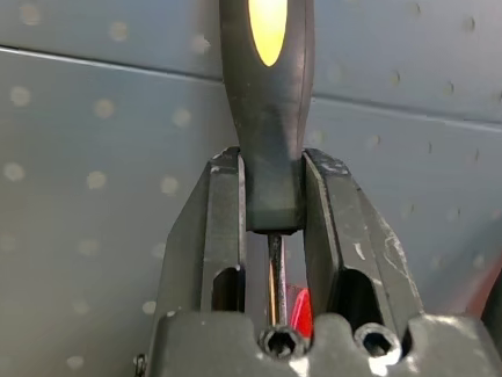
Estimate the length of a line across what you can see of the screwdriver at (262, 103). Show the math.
Actual size ≈ 2.0 cm
Edge pixels: (230, 105), (310, 102)
Apparent size = √((310 − 230)² + (105 − 102)²) = 80 px
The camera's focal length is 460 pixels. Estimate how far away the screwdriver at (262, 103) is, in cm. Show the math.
Depth = focal length × actual size / apparent size = 460 × 2.0 / 80 = 11.5 cm
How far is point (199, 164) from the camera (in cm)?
15.8
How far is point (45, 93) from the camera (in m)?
0.137
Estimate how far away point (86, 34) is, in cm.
13.6
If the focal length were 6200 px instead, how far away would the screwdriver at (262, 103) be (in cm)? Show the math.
Depth = focal length × actual size / apparent size = 6200 × 2.0 / 80 = 155.0 cm
